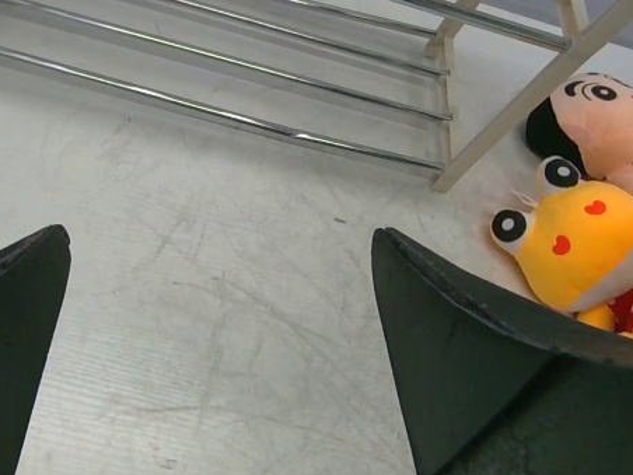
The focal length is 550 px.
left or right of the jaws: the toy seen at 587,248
Right

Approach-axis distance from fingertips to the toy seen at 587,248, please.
Approximately 14.7 cm

